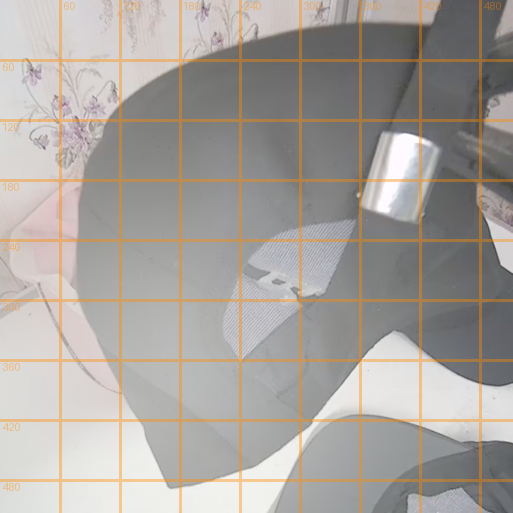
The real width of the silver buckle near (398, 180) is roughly 0.018m.
